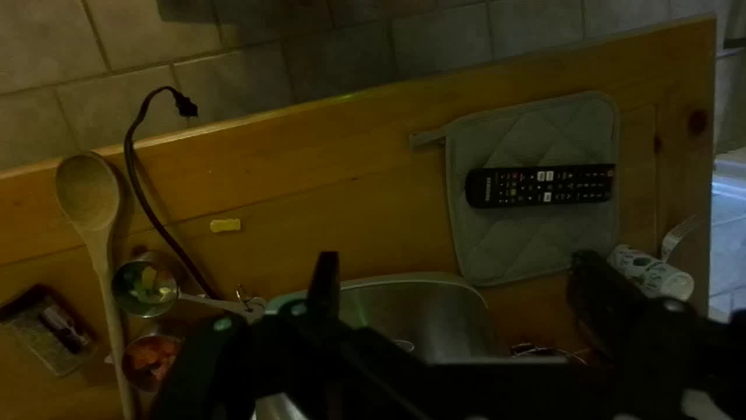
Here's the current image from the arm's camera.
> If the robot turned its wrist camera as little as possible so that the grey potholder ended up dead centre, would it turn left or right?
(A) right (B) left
A
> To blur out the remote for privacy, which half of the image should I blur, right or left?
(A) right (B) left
A
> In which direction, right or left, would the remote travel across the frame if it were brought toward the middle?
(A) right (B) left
B
